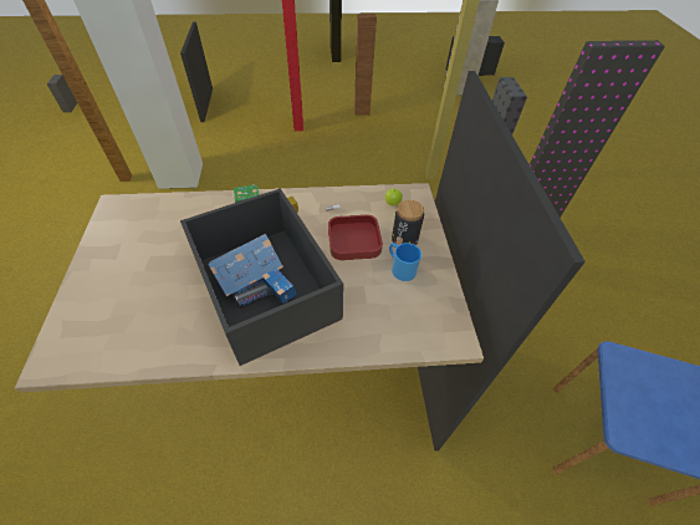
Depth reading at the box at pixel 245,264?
1.07 m.
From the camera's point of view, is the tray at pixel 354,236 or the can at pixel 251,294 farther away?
The more distant is the tray.
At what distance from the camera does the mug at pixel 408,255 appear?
That's 1.22 m.
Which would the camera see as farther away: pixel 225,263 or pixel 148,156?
Pixel 148,156 is further.
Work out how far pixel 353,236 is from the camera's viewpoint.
Its depth is about 1.31 m.
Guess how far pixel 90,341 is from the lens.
Estimated at 1.04 m.
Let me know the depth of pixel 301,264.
Looks like 1.23 m.
